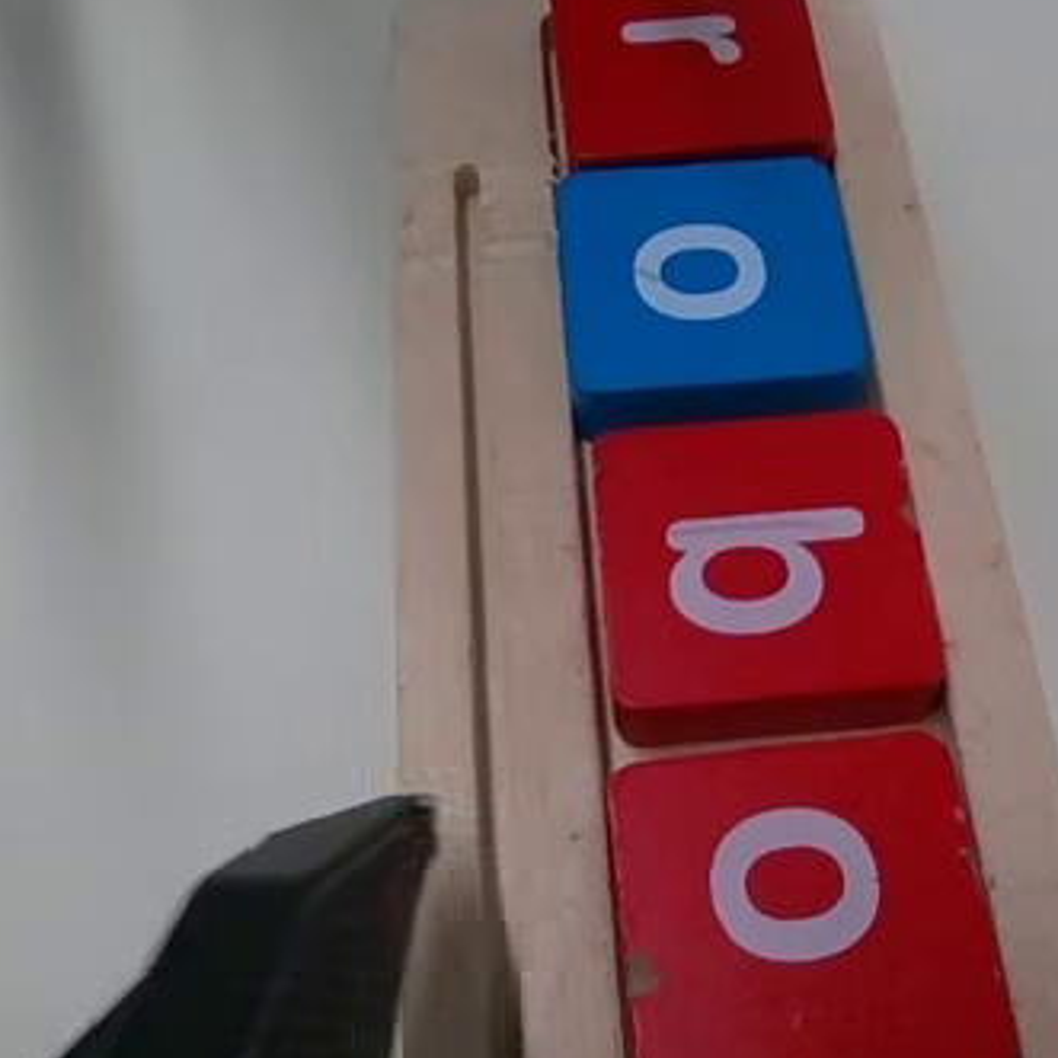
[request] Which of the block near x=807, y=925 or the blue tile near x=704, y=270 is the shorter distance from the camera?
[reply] the block
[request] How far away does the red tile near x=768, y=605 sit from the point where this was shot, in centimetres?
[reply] ~11.0cm
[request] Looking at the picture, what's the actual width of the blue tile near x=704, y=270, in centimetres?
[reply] ~2.9cm
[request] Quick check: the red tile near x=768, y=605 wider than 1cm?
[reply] yes
